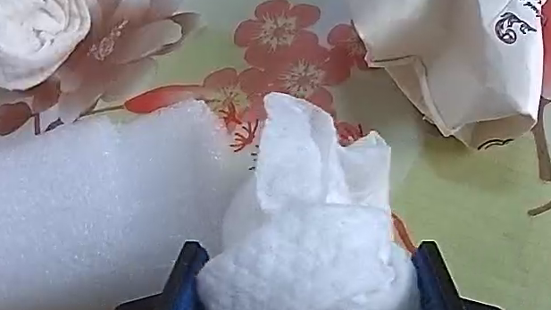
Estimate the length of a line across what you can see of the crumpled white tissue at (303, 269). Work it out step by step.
Actual size: about 4.1 cm
Edges: (208, 261), (415, 279)
Size in the image = sqrt((415 - 208)^2 + (279 - 261)^2) = 208 px
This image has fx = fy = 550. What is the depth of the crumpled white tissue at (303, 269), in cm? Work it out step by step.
Distance from the camera = focal length * actual size / size in the image = 550 * 4.1 / 208 = 10.8 cm
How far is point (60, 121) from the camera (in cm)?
19.5
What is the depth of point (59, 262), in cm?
12.2
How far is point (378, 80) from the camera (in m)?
0.175
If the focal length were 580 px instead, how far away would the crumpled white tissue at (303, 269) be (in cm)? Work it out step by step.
Distance from the camera = focal length * actual size / size in the image = 580 * 4.1 / 208 = 11.4 cm
